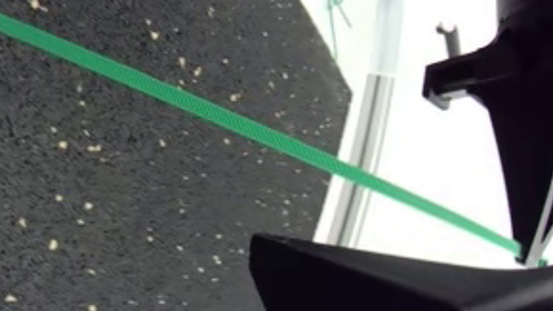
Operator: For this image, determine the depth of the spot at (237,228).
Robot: 0.388 meters from the camera.
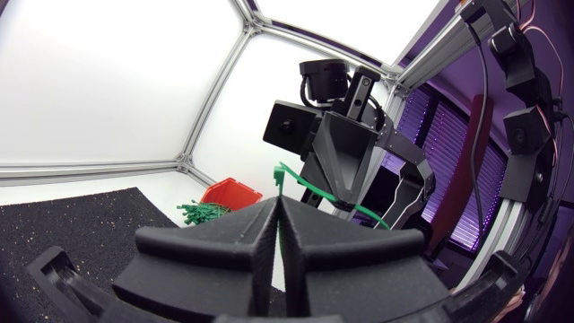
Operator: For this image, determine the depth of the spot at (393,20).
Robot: 0.438 meters from the camera.
